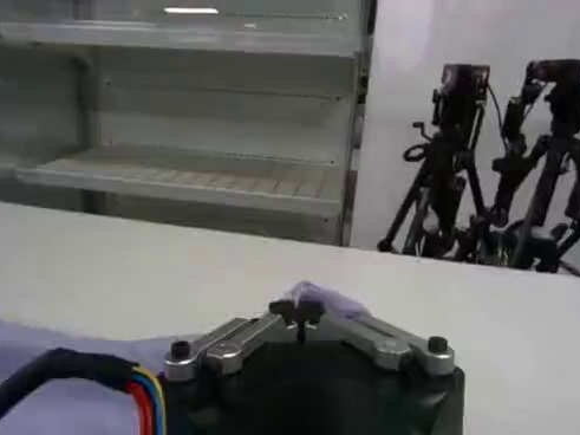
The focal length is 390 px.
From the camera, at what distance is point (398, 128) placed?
4.008 ft

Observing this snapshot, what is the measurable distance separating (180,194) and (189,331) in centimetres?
69.4

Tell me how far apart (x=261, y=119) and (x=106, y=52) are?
568 millimetres

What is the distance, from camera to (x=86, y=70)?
4.304 ft

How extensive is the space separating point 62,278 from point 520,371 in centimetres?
48.1

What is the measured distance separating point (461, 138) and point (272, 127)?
0.585 metres

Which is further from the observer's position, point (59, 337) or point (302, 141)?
point (302, 141)

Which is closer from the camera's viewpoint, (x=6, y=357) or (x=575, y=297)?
(x=6, y=357)

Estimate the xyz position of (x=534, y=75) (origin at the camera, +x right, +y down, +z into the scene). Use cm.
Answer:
(55.8, -32.4, 89.5)

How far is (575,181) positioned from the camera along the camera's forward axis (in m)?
1.070

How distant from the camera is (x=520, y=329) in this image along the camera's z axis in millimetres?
402

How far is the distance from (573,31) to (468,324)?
4.350ft

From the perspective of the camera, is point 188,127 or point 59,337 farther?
point 188,127

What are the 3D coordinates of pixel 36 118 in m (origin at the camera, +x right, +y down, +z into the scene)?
(-0.751, -0.291, 1.147)

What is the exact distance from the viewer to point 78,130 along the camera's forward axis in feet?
4.343

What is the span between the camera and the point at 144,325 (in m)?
0.371

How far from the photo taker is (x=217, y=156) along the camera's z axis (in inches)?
51.78

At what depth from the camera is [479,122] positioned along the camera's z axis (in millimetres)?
827

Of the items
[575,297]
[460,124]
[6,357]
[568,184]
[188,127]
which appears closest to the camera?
[6,357]

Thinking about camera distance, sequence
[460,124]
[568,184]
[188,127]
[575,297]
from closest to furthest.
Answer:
1. [575,297]
2. [460,124]
3. [568,184]
4. [188,127]

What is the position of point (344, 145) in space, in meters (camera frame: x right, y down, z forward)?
(0.173, -0.227, 1.255)

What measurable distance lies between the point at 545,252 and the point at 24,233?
117.1 cm

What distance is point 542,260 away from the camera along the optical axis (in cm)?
104.5
